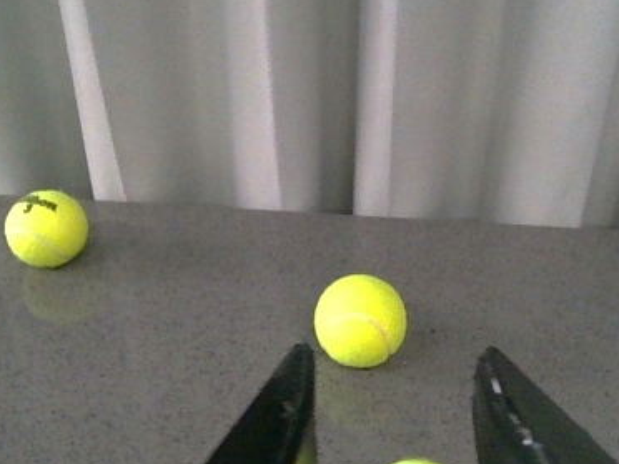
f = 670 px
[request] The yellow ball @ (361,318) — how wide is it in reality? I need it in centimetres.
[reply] 6.5 cm
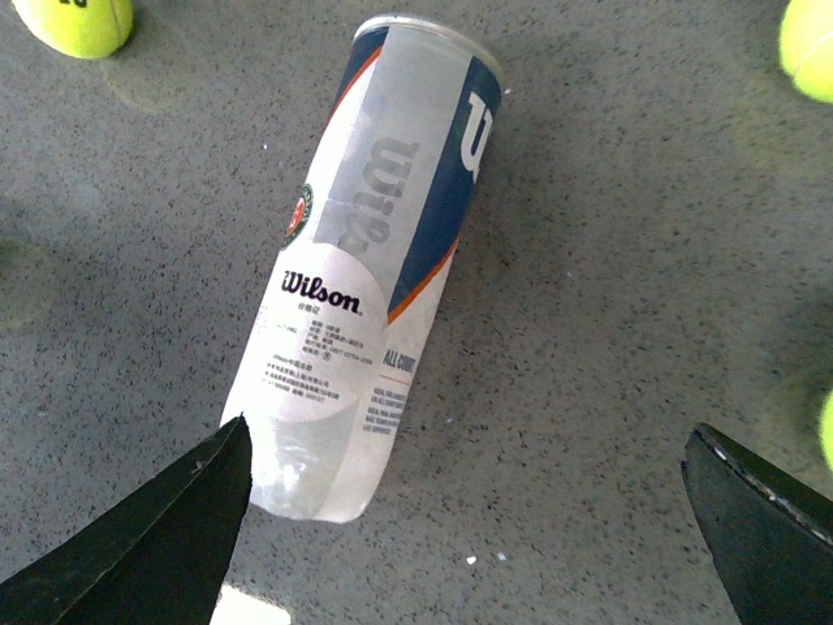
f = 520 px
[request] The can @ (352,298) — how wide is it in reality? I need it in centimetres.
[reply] 6.9 cm
